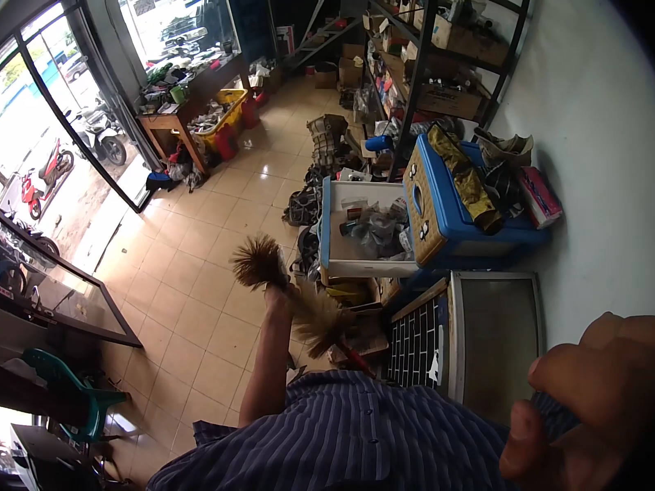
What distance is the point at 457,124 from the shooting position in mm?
1228

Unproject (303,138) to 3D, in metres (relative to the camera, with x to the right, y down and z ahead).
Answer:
(-0.229, -1.094, 2.401)

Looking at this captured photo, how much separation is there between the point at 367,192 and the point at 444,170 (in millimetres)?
432

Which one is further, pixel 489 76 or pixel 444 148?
pixel 489 76

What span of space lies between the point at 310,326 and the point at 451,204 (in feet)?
1.602

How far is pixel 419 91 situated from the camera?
872 mm

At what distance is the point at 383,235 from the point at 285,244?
1.051 meters

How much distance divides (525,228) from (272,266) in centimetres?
77.1

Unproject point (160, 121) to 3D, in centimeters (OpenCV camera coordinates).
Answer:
(-136.4, -103.0, 155.7)

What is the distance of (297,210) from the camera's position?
6.231 ft

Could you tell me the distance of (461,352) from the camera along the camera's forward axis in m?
0.572

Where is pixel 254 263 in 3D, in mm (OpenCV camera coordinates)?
(-172, 44, 580)

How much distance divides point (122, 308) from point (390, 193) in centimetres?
230.3

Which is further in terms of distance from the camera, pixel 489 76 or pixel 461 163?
pixel 489 76

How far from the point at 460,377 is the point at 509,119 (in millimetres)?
1039

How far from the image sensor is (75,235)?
2450mm

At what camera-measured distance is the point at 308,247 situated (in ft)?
5.392

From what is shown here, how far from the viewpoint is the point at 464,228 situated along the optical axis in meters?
0.616

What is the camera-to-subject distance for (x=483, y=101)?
33.14 inches

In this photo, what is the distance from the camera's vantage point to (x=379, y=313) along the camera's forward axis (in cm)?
140.7
